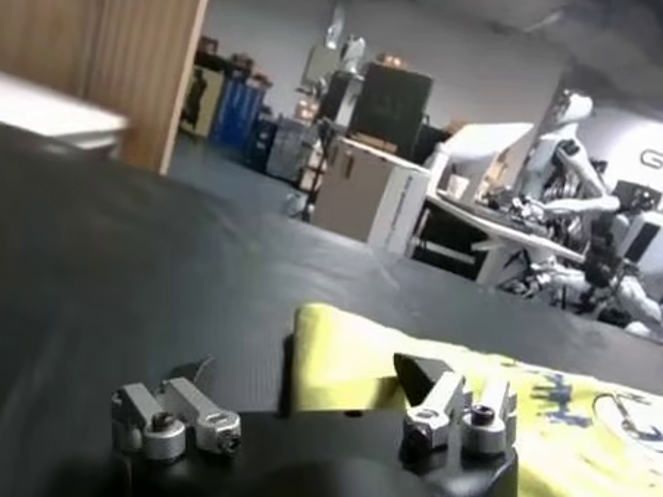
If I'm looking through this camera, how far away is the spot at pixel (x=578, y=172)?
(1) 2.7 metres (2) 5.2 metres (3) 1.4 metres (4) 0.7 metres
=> (1) 2.7 metres
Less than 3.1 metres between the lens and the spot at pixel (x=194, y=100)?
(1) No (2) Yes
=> (1) No
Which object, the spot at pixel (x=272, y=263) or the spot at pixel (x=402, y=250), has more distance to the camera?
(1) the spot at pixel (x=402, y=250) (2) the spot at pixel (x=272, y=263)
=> (1) the spot at pixel (x=402, y=250)
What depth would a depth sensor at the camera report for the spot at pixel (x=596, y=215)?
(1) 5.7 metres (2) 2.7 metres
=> (2) 2.7 metres
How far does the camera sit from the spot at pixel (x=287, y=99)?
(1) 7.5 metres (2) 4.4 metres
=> (1) 7.5 metres
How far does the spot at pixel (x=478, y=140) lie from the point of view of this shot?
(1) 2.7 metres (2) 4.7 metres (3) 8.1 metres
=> (1) 2.7 metres
